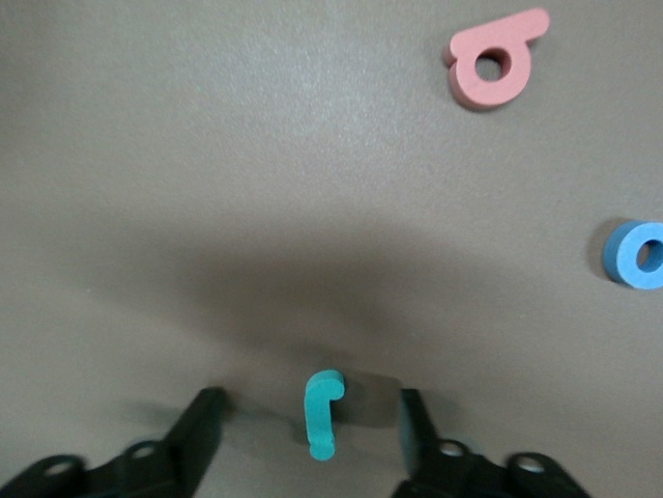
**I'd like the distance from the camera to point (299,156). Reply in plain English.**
Point (299,156) sits about 0.137 m away.

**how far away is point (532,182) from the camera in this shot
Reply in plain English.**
It's 0.141 m away.

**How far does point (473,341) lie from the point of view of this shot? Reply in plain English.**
Somewhere near 0.151 m.

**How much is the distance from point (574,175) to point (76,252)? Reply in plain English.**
Approximately 0.178 m.

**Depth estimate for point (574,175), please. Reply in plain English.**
Maybe 0.141 m.

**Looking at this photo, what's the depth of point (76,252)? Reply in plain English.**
That's 0.140 m.

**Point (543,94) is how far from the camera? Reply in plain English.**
Point (543,94) sits about 0.136 m away.

